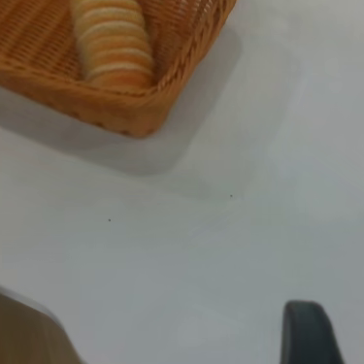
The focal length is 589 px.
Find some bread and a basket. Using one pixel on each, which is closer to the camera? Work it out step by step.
Bread: pixel (111, 36), depth ≈ 50.3 cm
Basket: pixel (24, 67), depth ≈ 44.5 cm
Depths: 44.5 < 50.3
Closer: basket
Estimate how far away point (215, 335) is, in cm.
43.1
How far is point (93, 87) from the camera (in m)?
0.435
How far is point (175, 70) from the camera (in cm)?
43.7
